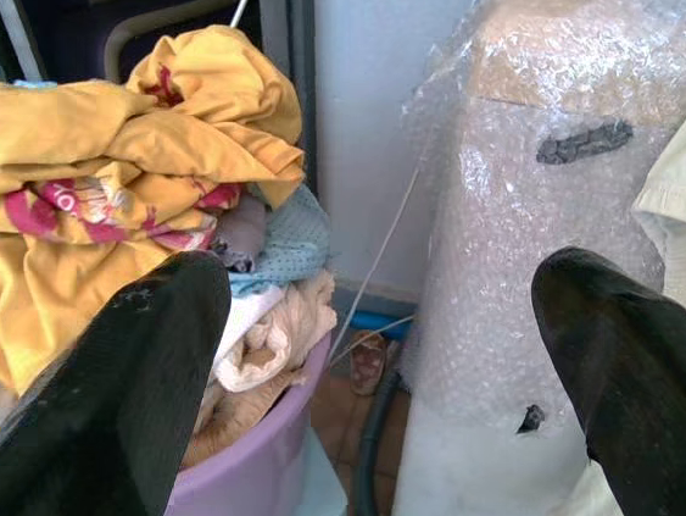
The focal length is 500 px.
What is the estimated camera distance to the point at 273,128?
0.400 meters

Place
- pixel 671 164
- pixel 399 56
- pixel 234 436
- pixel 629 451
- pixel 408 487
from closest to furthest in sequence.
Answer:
1. pixel 629 451
2. pixel 671 164
3. pixel 234 436
4. pixel 408 487
5. pixel 399 56

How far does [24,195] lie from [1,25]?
1132mm

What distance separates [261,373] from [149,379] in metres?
0.274

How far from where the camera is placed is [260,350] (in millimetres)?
357

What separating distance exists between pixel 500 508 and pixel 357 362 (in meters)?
0.485

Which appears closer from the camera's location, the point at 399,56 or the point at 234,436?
the point at 234,436

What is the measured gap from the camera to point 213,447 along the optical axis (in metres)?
0.345

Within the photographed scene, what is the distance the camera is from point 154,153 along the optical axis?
319mm

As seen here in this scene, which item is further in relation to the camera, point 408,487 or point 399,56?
point 399,56

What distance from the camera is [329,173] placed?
105.7cm

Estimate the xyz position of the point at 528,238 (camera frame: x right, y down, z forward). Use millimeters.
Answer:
(134, -14, 355)

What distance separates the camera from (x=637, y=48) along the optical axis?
0.943ft

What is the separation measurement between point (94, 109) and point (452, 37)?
24.5cm

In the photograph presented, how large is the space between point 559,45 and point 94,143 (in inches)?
11.56

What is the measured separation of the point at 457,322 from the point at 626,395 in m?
0.355

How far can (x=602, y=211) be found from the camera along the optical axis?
0.326 meters

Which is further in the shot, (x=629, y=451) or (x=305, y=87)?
(x=305, y=87)

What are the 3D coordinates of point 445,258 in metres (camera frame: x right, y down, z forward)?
(0.085, 0.000, 0.407)

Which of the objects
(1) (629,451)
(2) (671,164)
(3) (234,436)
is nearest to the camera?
(1) (629,451)

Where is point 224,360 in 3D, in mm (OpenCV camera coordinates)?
(-77, 67, 326)

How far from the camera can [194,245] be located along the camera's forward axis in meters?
0.339

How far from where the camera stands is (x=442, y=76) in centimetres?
35.0
